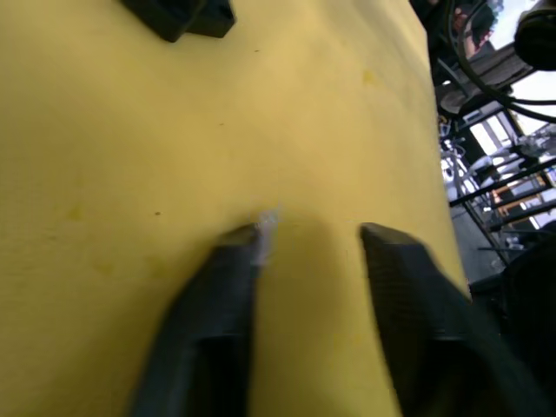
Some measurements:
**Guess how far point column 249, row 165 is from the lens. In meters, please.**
It's roughly 0.108 m from the lens.

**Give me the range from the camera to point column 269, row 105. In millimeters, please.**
Point column 269, row 105 sits about 129 mm away.

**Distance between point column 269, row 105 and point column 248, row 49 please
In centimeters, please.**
roughly 2.5 cm

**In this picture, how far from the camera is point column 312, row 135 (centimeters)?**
Approximately 14.1 cm.

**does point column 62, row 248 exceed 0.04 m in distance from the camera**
yes

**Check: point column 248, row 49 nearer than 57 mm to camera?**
no

